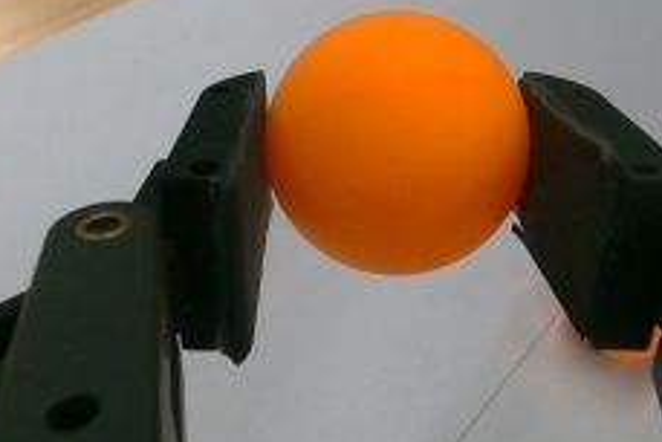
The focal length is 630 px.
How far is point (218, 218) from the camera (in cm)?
8.1
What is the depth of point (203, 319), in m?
0.09
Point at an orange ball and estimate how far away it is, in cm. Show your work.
Pixel: (397, 114)
Edges: (267, 143), (527, 143)
Size in pixels = 527 - 267 = 260 px
Real size: about 4.3 cm
Depth = focal length * real size / size in pixels = 630 * 4.3 / 260 = 10.4 cm
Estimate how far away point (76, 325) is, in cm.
6.1
